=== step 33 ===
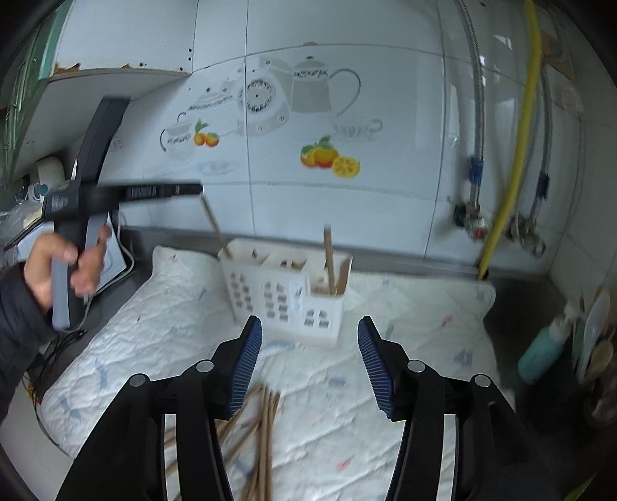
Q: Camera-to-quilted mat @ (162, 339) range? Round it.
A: It's 36cm away.
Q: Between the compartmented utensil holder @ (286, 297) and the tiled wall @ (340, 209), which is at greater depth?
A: Farther: the tiled wall
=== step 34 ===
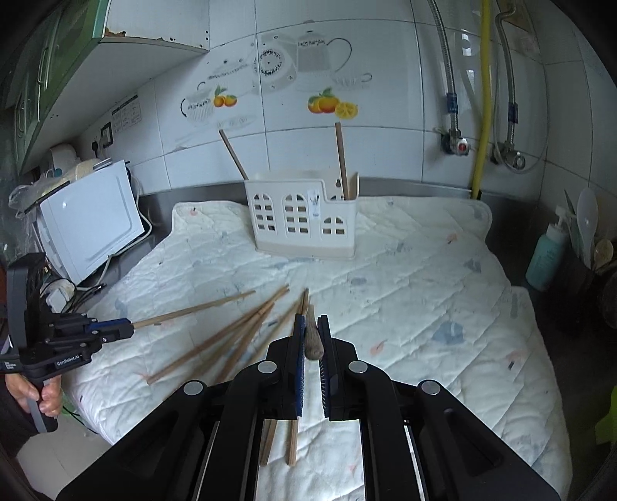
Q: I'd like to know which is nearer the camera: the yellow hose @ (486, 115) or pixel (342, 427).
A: Closer: pixel (342, 427)
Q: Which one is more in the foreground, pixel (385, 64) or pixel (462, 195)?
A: It's pixel (385, 64).
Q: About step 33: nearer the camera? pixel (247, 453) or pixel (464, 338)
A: Pixel (247, 453) is nearer the lens.
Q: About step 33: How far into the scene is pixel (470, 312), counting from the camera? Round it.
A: I'd say 38cm.
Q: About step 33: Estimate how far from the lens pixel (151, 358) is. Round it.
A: Around 32cm.
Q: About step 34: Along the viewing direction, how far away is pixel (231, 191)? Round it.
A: Approximately 53cm.
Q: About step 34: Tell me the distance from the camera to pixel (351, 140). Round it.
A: 43cm from the camera.
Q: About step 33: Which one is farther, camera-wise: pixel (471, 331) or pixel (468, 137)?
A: Pixel (471, 331) sits farther back.
